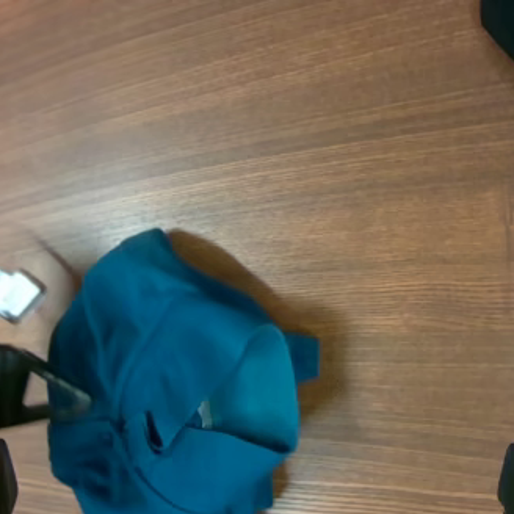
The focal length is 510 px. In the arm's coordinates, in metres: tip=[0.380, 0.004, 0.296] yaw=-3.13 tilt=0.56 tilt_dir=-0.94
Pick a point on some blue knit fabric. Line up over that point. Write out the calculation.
Blue knit fabric: pixel (170, 345)
Going straight down, the gripper lands at: (408, 333)
Offset right in the image ~ -0.175 m
Offset up in the image ~ -0.011 m
Image right, in the arm's axes = (cos(yaw), sin(yaw)) = (cos(-3.13), sin(-3.13)) = (-1.000, -0.012)
Image up, in the arm's axes = (-sin(yaw), cos(yaw)) = (0.012, -1.000)
Move = offset right * image right + offset up * image up = -0.175 * (-1.000, -0.012) + (-0.011) * (0.012, -1.000) = (0.175, 0.013) m
Goal = tip + move = (0.380, 0.004) + (0.175, 0.013) = (0.555, 0.017) m
Length of the move = sqrt(0.175**2 + 0.013**2) = 0.175 m
Lined up before moving (within 0.02 m)? 0.175 >= 0.02, so no
